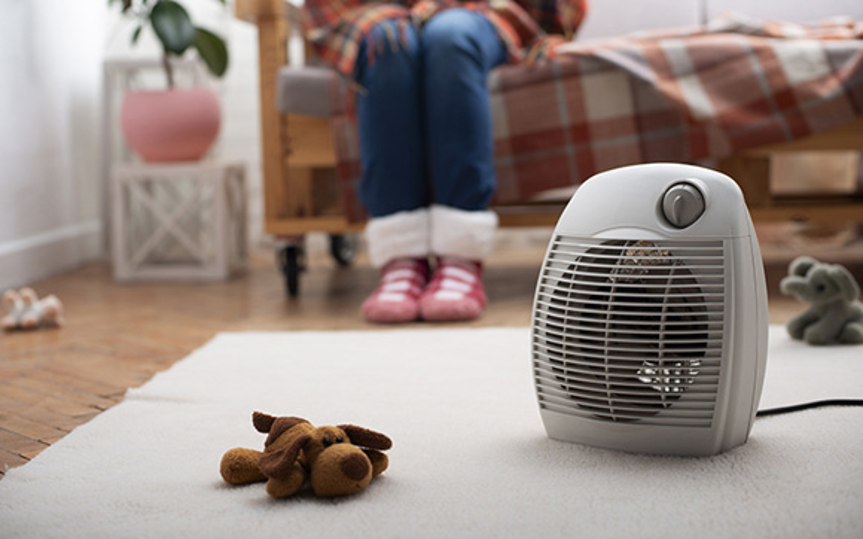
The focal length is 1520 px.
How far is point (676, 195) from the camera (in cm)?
151.5
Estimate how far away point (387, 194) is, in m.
2.30
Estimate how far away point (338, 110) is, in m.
2.44
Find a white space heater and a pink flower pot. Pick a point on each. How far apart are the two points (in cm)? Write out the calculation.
White space heater: at (650, 313), depth: about 150.3 cm
Pink flower pot: at (170, 122), depth: about 281.3 cm
Difference across the image: about 76.5 cm
Depth difference = 281.3 - 150.3 = 131.0 cm
Total distance = sqrt(difference across the image^2 + depth difference^2) = sqrt(76.5^2 + 131.0^2) = 151.7 cm
